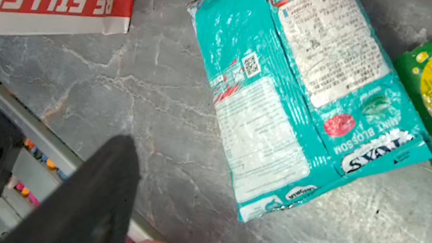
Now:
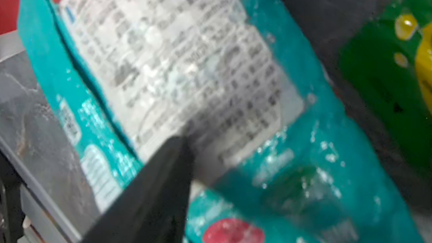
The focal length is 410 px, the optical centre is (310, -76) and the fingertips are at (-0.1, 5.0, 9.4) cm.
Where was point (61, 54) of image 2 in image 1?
[270, 30]
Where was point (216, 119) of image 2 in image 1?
[351, 70]
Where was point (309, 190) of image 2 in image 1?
[382, 104]
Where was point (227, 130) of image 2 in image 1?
[355, 75]
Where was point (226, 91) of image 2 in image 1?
[360, 59]
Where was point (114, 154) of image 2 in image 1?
[284, 82]
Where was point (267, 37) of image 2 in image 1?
[377, 44]
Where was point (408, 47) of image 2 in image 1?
[421, 65]
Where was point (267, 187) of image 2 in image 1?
[364, 102]
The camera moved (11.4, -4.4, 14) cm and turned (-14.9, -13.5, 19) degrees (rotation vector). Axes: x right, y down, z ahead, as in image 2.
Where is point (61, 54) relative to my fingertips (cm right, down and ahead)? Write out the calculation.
Match in image 1: (270, 30)
Lens distortion: small
With the camera's turn undone = (270, 30) rotated by (14.9, 13.5, -19) degrees = (384, -86)
Disparity in x = 384 - 61 = 323 px
Pixels from centre = 384 - 310 = 74 px
Depth = (focal length * move right - pixels from centre * move ahead) / disparity = (410 * 11.4 - 74 * 14) / 323 = (4674 - 1036) / 323 = 3638 / 323 = 11.3 cm
Right of the camera: about -6.9 cm
Down from the camera: about 3.3 cm
From the fingertips = (right, down, depth) - fingertips = (-6.9, 3.3, 11.3) - (-0.1, 5.0, 9.4) = (-6.8, -1.7, 1.9) cm
Between the fingers? no
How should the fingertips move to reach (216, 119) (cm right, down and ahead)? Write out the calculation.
Match in image 1: (351, 70)
Lens distortion: small
With the camera's turn undone = (351, 70) rotated by (14.9, 13.5, -19) degrees = (476, -73)
Disparity in x = 476 - 216 = 260 px
Pixels from centre = 476 - 310 = 166 px
Depth = (focal length * move right - pixels from centre * move ahead) / disparity = (410 * 11.4 - 166 * 14) / 260 = (4674 - 2324) / 260 = 2350 / 260 = 9.0 cm
Right of the camera: about -2.1 cm
Down from the camera: about 4.0 cm
From the fingertips = (right, down, depth) - fingertips = (-2.1, 4.0, 9.0) - (-0.1, 5.0, 9.4) = (-2.0, -1.0, -0.4) cm
Between the fingers? maybe
